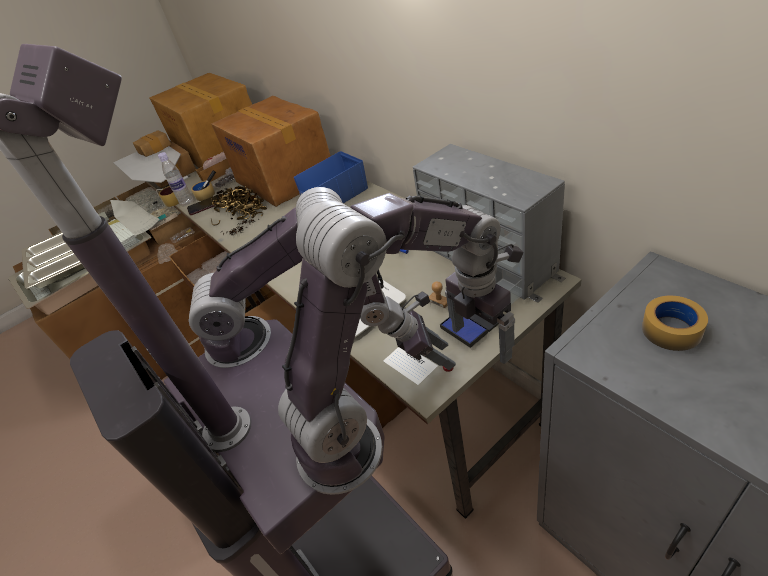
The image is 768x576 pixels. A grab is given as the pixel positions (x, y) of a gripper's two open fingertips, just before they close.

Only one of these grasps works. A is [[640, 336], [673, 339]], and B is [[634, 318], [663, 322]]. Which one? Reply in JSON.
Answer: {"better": "B", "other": "finger_hits_object"}

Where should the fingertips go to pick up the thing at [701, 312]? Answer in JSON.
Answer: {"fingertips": [[633, 318], [665, 322]]}

